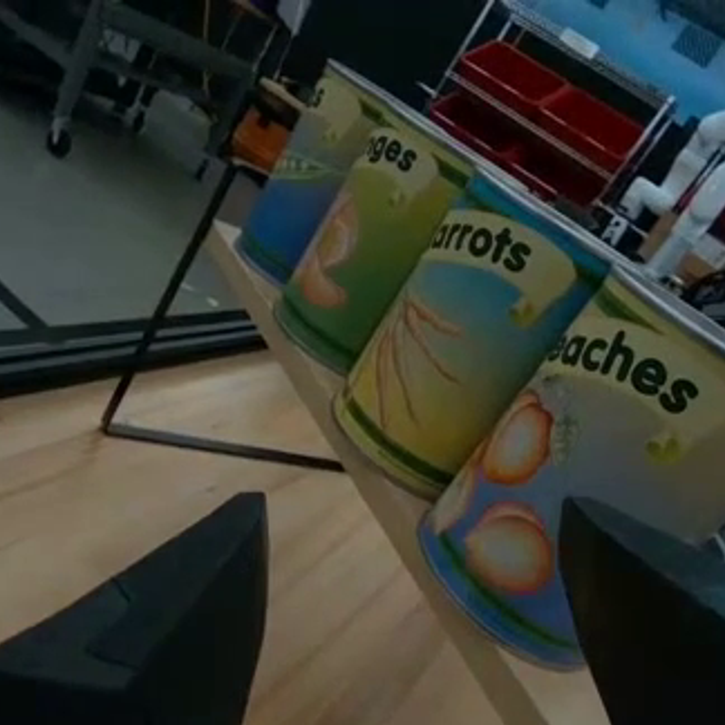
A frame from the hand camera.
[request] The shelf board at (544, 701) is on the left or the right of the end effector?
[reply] right
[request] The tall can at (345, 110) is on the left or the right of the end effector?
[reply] left
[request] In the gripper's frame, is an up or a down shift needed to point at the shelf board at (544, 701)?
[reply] down
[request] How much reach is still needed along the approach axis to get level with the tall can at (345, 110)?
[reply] 0.253 m
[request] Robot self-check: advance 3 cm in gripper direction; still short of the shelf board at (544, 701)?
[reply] yes
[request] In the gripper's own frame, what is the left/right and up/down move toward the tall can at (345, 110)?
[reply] 0.019 m left and 0.071 m up
